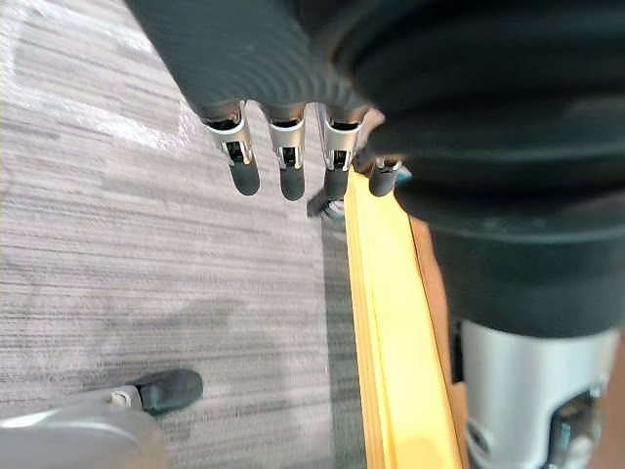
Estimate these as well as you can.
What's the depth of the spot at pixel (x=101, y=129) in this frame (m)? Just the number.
0.593

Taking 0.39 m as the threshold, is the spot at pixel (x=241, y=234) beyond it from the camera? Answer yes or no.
yes

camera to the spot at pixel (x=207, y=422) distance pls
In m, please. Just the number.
0.512

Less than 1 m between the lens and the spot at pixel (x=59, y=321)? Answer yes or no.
yes

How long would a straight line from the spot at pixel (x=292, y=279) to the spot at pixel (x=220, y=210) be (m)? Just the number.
0.224

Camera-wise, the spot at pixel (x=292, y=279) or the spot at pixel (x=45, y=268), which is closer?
spot at pixel (x=45, y=268)

